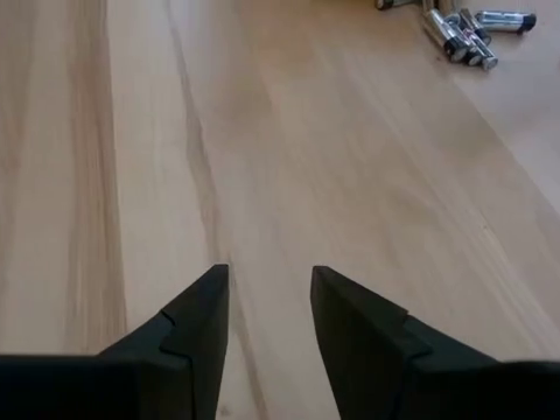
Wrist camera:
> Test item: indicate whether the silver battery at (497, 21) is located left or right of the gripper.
right
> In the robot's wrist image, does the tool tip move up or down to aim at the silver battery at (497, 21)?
up
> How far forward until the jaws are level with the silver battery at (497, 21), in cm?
22.9
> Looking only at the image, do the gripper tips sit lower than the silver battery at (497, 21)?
yes
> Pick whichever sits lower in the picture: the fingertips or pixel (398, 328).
pixel (398, 328)
